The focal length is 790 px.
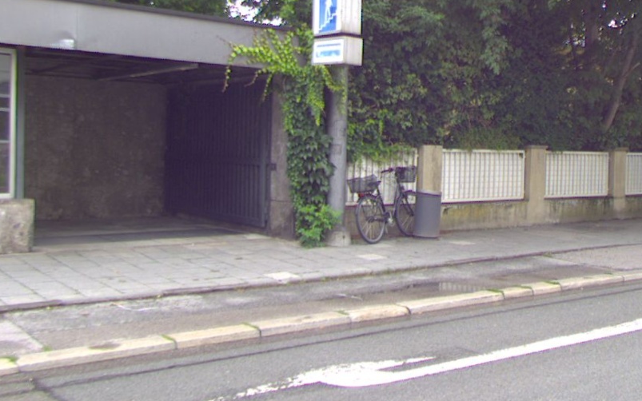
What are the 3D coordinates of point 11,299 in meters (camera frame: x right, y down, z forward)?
(-2.82, 0.86, 7.62)

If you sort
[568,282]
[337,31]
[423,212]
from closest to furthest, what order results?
[568,282], [337,31], [423,212]

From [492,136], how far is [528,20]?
2.10 metres

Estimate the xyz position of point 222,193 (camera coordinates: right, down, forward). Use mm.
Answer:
(-1587, -114, 13220)

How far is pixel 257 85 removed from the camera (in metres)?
12.3

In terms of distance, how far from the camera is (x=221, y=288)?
8590 millimetres

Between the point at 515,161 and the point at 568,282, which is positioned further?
the point at 515,161

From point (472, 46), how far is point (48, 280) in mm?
7855

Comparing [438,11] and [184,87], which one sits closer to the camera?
[438,11]

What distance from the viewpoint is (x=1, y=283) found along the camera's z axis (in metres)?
8.22

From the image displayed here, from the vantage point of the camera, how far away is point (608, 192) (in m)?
16.5

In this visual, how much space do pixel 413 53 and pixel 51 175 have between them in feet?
21.4

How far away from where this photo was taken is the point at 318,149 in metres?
11.6

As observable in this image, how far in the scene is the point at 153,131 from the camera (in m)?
15.1

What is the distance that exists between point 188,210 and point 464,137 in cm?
503

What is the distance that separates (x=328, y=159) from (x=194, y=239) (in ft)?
7.18

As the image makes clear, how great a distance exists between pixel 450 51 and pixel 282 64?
326cm

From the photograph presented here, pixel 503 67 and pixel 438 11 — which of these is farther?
pixel 503 67

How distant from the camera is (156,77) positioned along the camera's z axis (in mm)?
14695

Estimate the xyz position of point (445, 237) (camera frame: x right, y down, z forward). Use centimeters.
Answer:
(201, 57, 1261)

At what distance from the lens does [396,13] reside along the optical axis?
1232 cm

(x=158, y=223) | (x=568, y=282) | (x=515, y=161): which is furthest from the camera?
(x=515, y=161)

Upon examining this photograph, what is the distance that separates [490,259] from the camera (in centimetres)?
1089
